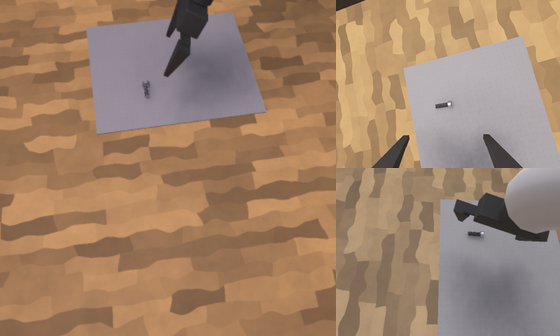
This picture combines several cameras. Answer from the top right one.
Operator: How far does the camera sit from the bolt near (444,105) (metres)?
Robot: Approx. 0.242m.
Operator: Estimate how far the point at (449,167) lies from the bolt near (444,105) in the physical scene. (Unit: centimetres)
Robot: Approx. 12.9cm.
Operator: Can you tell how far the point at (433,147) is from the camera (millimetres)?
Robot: Approx. 250mm.
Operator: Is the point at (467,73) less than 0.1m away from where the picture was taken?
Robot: No.
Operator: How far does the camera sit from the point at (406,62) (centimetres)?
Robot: Approx. 28.0cm.
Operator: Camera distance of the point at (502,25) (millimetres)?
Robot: Approx. 247mm.
